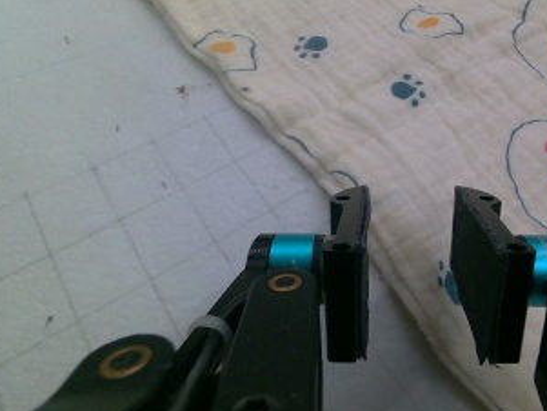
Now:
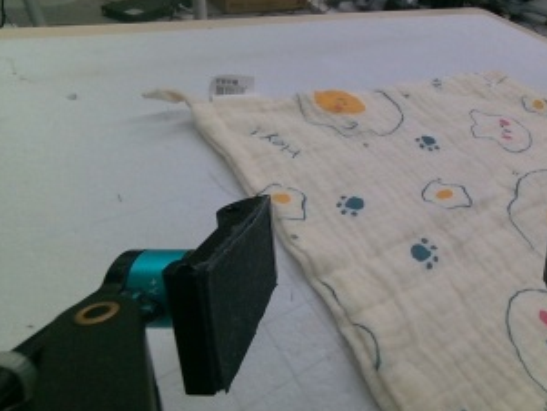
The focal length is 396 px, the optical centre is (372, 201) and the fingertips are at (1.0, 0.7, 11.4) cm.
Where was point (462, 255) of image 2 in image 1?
[454, 88]
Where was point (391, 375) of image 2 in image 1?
[378, 214]
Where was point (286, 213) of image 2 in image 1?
[231, 65]
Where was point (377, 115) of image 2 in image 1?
out of view
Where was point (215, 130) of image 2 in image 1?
out of view
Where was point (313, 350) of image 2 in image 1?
[290, 183]
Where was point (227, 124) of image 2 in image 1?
out of view
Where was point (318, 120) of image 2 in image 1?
out of view
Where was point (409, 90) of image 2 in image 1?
out of view
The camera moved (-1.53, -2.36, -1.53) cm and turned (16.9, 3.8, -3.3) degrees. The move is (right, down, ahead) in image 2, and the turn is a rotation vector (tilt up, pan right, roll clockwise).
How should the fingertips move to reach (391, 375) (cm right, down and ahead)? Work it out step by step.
In image 1: (378, 214)
Lens distortion: small
With the camera's turn undone = (378, 214) rotated by (-16.9, -3.8, 3.3) degrees = (347, 335)
Disparity in x = 347 - 391 = -44 px
Pixels from centre = 347 - 372 = -25 px
Depth = (focal length · move right - pixels from centre · move ahead) / disparity = (396 · (-1.53) - (-25) · (-1.53)) / (-44) = (-605.88 - 38.25) / (-44) = -644.13 / (-44) = 14.6 cm
Right of the camera = (x - centre x) · depth / focal length = (391 - 372) · 14.6 / 396 = 0.7 cm
Down from the camera = (y - centre y) · depth / focal length = (375 - 201) · 14.6 / 396 = 6.4 cm
Offset = (right, down, depth) - fingertips = (0.7, 6.4, 14.6) - (1.0, 0.7, 11.4) = (-0.3, 5.7, 3.2) cm
Between the fingers? no
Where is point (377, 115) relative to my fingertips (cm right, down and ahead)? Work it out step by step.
In image 1: out of view, so can't triangulate
Estimated depth ≈ 28.7 cm
Right of the camera = (x - centre x) · depth / focal length = (377 - 372) · 28.7 / 396 = 0.4 cm
Down from the camera = (y - centre y) · depth / focal length = (115 - 201) · 28.7 / 396 = -6.2 cm
Offset = (right, down, depth) - fingertips = (0.4, -6.2, 28.7) - (1.0, 0.7, 11.4) = (-0.6, -6.9, 17.3) cm
Between the fingers? no
